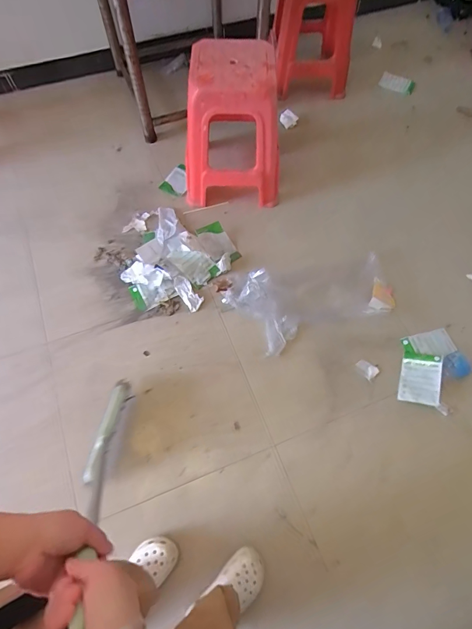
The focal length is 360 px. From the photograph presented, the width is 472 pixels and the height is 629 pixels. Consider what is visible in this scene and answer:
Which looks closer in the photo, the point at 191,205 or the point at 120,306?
the point at 120,306

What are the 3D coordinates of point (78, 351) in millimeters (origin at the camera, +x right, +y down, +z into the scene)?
(-539, 127, 1243)

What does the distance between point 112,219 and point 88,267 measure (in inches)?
8.65

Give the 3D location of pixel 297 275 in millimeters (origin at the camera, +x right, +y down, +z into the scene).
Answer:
(223, -141, 1314)

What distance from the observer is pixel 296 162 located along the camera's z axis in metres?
1.62

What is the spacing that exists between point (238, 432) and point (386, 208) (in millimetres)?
1018

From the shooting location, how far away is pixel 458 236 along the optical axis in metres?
1.40

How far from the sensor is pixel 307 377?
117.7 cm

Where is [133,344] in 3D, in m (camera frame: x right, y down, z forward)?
(-0.352, 0.103, 1.240)

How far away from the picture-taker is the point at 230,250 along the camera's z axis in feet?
4.51

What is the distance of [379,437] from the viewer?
1133 mm

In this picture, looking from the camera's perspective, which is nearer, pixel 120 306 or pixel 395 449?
pixel 395 449

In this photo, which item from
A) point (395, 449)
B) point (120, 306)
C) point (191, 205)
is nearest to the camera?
point (395, 449)

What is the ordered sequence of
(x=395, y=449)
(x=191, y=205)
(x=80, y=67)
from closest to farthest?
(x=395, y=449) < (x=191, y=205) < (x=80, y=67)

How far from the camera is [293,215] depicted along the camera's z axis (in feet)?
4.71

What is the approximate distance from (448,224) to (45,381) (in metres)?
1.59

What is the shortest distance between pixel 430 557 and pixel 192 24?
2.29 metres

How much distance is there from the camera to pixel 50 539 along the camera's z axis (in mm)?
344

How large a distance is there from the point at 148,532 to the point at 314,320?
2.677 feet

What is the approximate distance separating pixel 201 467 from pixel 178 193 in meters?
1.08

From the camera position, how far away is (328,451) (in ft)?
3.64

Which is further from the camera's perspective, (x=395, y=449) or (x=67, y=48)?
(x=67, y=48)

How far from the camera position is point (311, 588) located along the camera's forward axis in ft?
3.09
